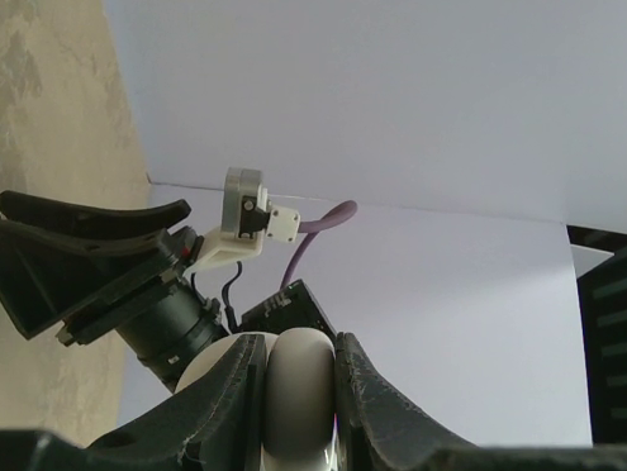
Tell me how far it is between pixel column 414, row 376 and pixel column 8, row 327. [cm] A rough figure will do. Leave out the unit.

73

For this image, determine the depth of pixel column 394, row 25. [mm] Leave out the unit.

612

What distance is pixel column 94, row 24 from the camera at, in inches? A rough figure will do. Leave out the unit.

21

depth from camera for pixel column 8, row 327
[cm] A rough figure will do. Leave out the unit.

37

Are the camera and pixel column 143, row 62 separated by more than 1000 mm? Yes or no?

no

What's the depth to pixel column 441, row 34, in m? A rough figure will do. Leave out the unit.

0.62

